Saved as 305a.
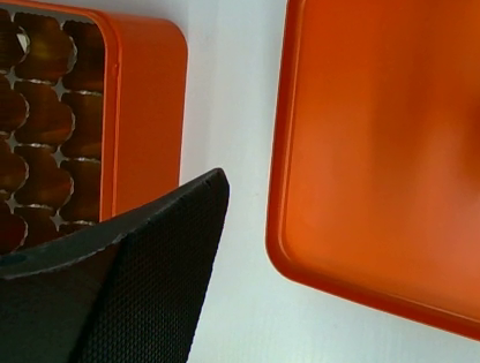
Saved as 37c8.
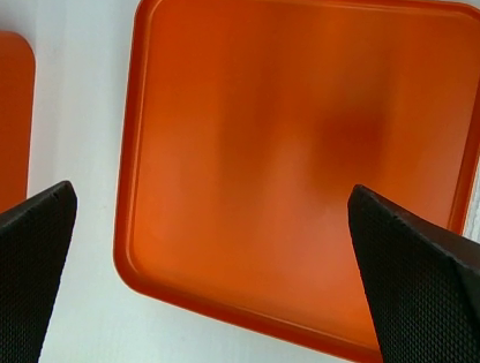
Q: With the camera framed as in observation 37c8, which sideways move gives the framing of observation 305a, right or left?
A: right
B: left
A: B
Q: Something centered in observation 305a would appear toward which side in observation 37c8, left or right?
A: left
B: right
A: A
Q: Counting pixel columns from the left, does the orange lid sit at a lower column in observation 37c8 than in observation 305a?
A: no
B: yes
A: B
